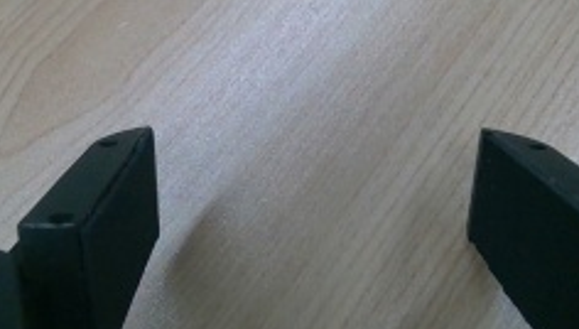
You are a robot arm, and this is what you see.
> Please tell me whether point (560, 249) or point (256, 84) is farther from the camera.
point (256, 84)
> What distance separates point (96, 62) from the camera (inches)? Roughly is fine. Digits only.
5
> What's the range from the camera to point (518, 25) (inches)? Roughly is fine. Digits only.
5
